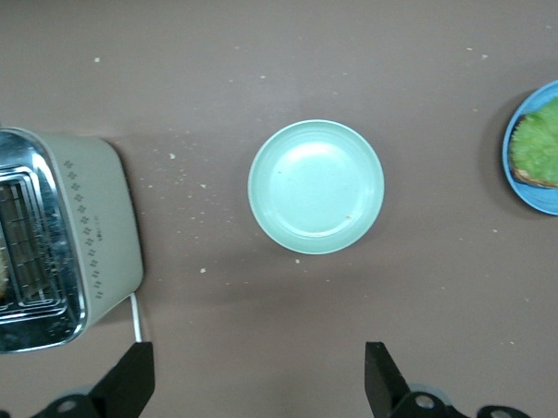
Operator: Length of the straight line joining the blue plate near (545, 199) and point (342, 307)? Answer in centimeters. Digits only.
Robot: 34.9
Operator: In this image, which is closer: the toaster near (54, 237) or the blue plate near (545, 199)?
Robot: toaster
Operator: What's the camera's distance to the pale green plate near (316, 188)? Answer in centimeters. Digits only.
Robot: 54.6
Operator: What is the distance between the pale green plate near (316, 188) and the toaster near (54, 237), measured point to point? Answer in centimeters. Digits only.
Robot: 34.6
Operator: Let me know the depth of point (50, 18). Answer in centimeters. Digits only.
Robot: 52.9
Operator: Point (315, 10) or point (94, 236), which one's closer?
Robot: point (94, 236)
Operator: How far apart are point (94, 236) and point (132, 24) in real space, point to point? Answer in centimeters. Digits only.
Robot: 31.8
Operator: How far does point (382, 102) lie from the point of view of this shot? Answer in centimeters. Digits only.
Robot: 53.3
